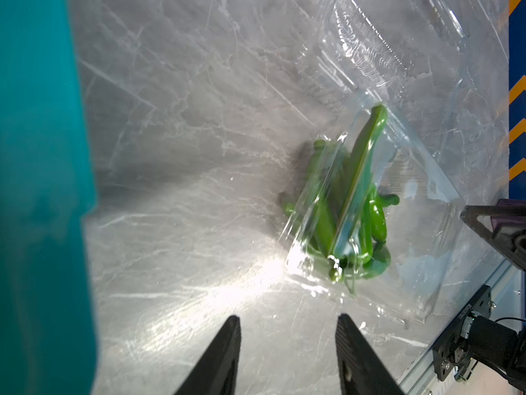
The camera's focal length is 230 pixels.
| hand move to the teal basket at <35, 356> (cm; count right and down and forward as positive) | (-14, 4, 1) |
